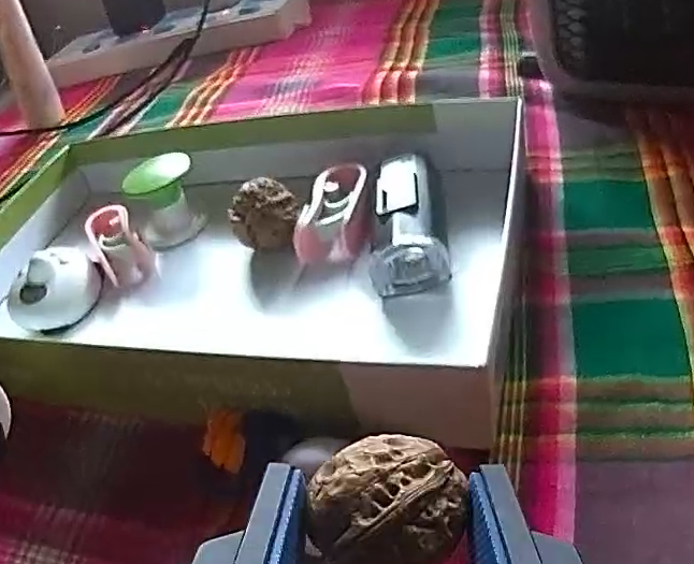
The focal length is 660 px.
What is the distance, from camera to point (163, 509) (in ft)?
0.616

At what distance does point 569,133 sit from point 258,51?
0.278 meters

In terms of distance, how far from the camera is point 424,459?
11.5 cm

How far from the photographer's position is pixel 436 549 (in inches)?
4.21

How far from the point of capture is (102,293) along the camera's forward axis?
27.9 centimetres

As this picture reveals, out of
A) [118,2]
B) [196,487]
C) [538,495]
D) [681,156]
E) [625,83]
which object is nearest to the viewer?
[538,495]

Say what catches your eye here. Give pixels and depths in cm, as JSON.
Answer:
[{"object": "brown walnut", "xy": [387, 503], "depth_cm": 10.7}]

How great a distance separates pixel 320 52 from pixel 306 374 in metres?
0.339

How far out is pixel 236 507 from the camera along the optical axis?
0.183m

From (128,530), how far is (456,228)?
0.163 meters

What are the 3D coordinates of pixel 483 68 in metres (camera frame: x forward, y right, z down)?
(0.378, 0.081, -0.129)

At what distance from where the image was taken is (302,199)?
29.8 centimetres

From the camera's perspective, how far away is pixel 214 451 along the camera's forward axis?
181 millimetres

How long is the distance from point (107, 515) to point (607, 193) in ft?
0.733

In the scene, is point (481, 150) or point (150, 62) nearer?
point (481, 150)

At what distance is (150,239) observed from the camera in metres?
0.296

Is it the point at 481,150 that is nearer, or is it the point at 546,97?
the point at 481,150

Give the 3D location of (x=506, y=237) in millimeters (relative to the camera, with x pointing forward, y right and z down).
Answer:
(192, 47, -13)
